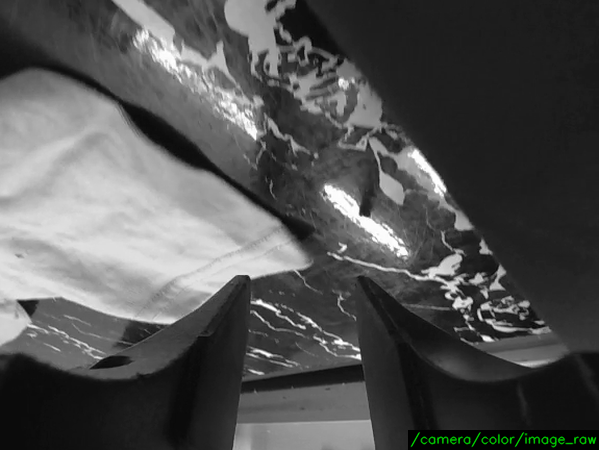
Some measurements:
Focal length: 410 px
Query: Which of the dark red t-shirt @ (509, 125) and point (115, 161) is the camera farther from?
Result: point (115, 161)
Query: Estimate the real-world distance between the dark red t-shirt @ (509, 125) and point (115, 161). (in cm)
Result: 11.5 cm
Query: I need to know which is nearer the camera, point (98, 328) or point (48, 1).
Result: point (48, 1)
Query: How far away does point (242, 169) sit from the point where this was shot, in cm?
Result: 13.0 cm
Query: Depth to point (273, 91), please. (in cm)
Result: 10.4 cm
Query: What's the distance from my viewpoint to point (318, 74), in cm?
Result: 9.8 cm
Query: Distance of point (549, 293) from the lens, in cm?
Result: 9.7 cm
